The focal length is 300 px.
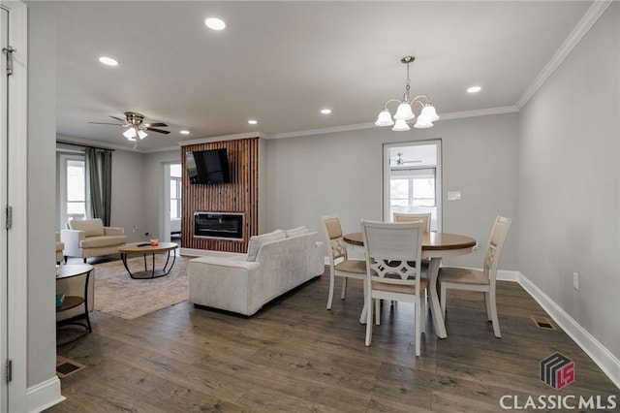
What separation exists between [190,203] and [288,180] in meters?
2.44

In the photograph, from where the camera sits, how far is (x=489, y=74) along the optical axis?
3164 millimetres

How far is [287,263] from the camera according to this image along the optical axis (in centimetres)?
356

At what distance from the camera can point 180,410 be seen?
1639mm

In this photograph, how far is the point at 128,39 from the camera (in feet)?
8.10

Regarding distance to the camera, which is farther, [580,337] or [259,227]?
[259,227]

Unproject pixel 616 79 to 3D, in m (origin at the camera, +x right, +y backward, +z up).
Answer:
(1.98, -1.90, 0.82)

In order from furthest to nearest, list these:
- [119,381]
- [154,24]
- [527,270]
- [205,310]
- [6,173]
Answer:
1. [527,270]
2. [205,310]
3. [154,24]
4. [119,381]
5. [6,173]

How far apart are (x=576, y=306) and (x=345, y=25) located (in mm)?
2964

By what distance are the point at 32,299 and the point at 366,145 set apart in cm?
466

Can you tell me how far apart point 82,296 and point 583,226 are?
439 cm

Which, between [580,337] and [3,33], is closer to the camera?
[3,33]

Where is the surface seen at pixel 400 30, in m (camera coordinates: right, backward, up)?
(0.72, -2.36, 1.40)

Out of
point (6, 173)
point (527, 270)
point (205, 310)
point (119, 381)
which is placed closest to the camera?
point (6, 173)

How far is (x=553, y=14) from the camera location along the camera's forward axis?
2.15 meters

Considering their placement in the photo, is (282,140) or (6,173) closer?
(6,173)

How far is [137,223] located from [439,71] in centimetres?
767

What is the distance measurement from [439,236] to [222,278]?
2.30 m

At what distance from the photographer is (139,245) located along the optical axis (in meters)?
4.70

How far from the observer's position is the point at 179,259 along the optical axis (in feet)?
19.7

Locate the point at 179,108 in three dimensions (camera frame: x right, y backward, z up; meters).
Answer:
(-1.91, -4.32, 1.44)

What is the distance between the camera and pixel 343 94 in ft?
12.4

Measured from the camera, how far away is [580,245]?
2361mm
